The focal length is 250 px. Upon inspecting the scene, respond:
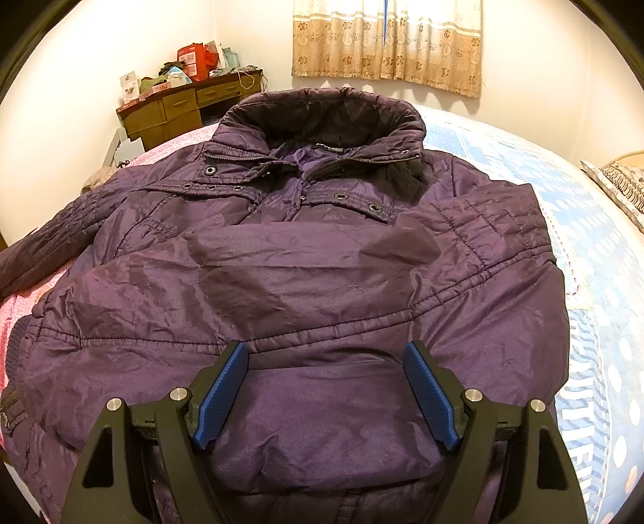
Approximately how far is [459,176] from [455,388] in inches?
8.83

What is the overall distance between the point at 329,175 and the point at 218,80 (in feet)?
5.906

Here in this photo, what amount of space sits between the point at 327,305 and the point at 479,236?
0.106 m

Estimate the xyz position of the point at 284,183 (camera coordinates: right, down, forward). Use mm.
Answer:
(-37, -88, 225)

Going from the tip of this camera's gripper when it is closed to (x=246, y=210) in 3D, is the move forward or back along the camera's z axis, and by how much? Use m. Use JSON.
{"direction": "forward", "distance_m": 0.074}

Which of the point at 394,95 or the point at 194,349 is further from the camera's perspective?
the point at 394,95

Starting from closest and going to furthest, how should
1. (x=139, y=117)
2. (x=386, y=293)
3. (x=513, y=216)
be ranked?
(x=386, y=293)
(x=513, y=216)
(x=139, y=117)

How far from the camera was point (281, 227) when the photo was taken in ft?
0.465

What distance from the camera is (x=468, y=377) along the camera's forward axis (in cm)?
9.1

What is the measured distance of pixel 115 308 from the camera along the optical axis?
109 mm

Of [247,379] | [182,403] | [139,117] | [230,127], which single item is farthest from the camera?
[139,117]

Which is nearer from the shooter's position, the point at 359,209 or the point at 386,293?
the point at 386,293

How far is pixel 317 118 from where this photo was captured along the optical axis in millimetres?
283

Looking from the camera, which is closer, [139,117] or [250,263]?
[250,263]

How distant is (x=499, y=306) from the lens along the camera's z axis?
0.361 feet

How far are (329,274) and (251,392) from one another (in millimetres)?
66

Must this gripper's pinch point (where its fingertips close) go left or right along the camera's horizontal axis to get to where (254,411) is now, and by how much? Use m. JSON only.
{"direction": "left", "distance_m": 0.027}

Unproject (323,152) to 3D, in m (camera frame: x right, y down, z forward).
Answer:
(0.000, -0.160, 0.293)

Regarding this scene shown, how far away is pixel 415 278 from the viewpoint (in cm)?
12.3

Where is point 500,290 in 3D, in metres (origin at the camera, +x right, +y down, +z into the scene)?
(0.098, 0.008, 0.112)

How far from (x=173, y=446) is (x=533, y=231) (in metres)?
0.221

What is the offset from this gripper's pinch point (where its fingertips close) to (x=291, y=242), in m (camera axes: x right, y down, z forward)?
(-0.018, -0.055, 0.005)

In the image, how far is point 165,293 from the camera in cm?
12.1

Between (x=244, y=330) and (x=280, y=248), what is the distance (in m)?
0.047

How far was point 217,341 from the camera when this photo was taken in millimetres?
109

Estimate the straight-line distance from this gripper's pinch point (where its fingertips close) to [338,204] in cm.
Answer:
11.2

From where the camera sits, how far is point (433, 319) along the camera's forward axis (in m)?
0.112
